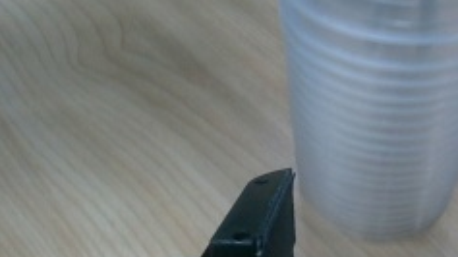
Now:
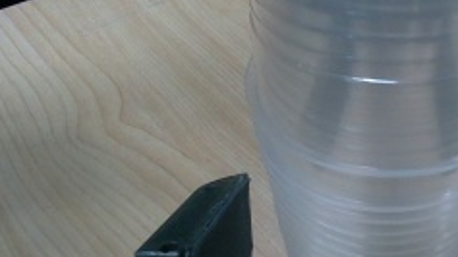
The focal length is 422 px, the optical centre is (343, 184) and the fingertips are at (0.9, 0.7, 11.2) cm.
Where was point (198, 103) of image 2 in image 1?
[200, 33]
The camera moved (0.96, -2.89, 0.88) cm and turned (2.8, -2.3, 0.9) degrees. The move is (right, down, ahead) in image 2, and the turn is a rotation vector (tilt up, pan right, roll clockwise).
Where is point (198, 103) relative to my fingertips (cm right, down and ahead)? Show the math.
In image 1: (200, 33)
Lens distortion: small
Corrected for the turn = (200, 33) rotated by (-2.8, 2.3, -0.9) degrees = (219, 60)
Disparity in y = 60 − 103 = -43 px
Pixels from centre = 60 − 184 = -124 px
Depth = (focal length × move down − pixels from centre × move ahead) ÷ disparity = (422 × (-2.89) − (-124) × 0.88) ÷ (-43) = (-1219.58 − (-109.12)) ÷ (-43) = -1110.46 ÷ (-43) = 25.8 cm
Right of the camera = (x − centre x) × depth ÷ focal length = (198 − 343) × 25.8 ÷ 422 = -8.9 cm
Down from the camera = (y − centre y) × depth ÷ focal length = (103 − 184) × 25.8 ÷ 422 = -5.0 cm
From the fingertips = (right, down, depth) − fingertips = (-8.9, -5.0, 25.8) − (0.9, 0.7, 11.2) = (-9.8, -5.7, 14.6) cm
Between the fingers? no
